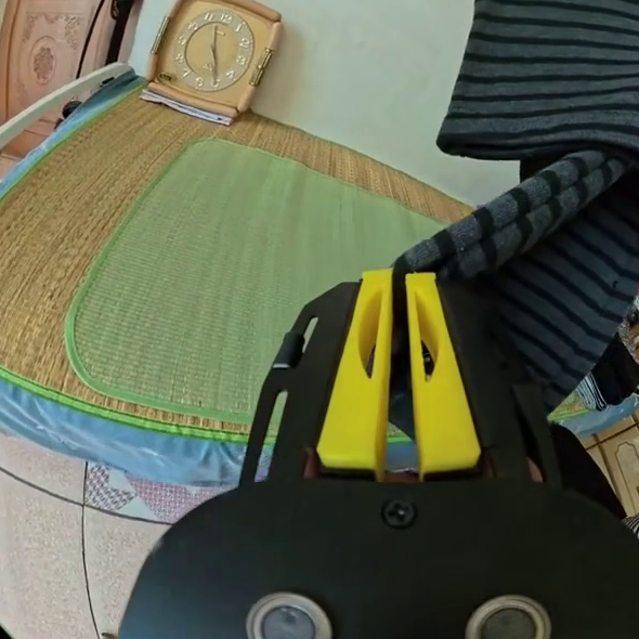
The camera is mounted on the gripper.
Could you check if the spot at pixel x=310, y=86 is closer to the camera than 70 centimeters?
no
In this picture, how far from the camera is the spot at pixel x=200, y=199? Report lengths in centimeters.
roughly 73.9 centimeters
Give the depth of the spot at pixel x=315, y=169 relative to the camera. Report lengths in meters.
roughly 1.043 meters
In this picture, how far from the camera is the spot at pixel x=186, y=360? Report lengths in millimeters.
roughly 511 millimeters
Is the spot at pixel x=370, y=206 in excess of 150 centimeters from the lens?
no
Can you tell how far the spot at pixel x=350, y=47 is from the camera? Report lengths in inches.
roughly 34.8 inches
